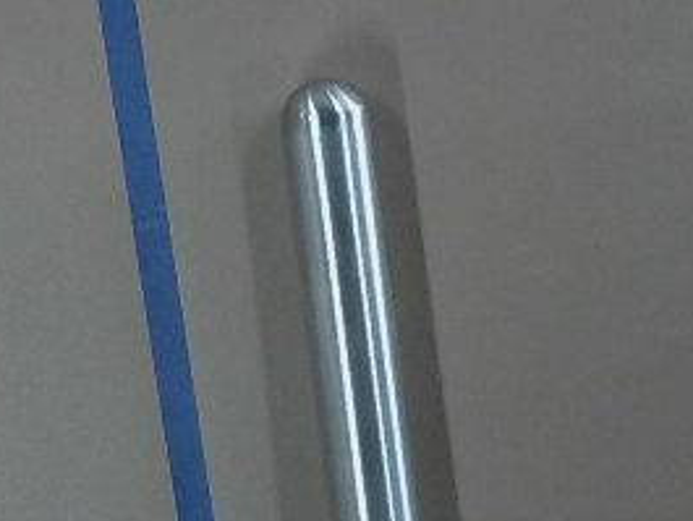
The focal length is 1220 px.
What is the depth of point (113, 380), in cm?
33.4
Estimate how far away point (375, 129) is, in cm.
33.7
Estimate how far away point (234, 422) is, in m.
0.34
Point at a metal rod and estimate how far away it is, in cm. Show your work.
Pixel: (330, 158)
Endpoints: (323, 402), (398, 392)
Apparent size = √((398 − 323)² + (402 − 392)²) = 76 px
True size ≈ 2.1 cm
Distance = focal length × true size ÷ apparent size = 1220 × 2.1 ÷ 76 = 33.7 cm
